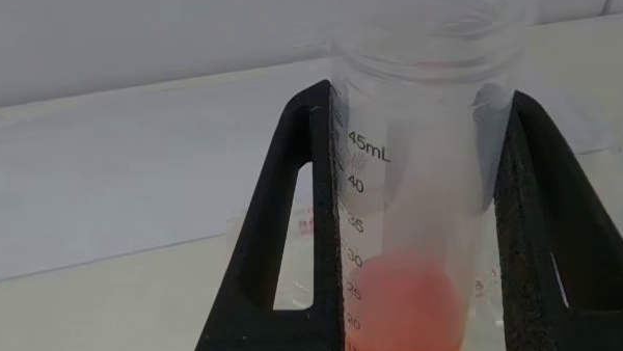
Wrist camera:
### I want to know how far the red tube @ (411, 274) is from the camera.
The estimated depth of the red tube @ (411, 274) from the camera is 4.9 inches.

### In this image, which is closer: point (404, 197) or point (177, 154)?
Depth-wise, of point (404, 197) and point (177, 154), the nearer is point (404, 197).

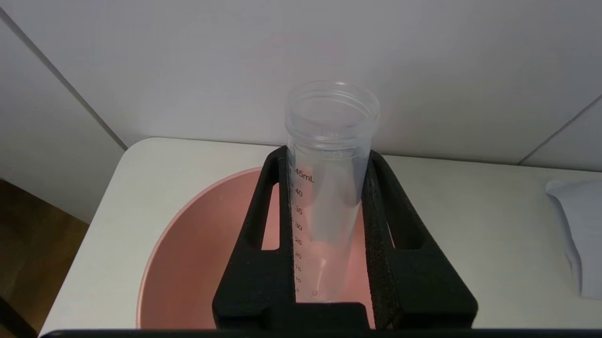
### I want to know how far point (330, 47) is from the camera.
The estimated depth of point (330, 47) from the camera is 7.6 inches.

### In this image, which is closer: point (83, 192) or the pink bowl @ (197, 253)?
Depth-wise, of point (83, 192) and the pink bowl @ (197, 253), the nearer is the pink bowl @ (197, 253).

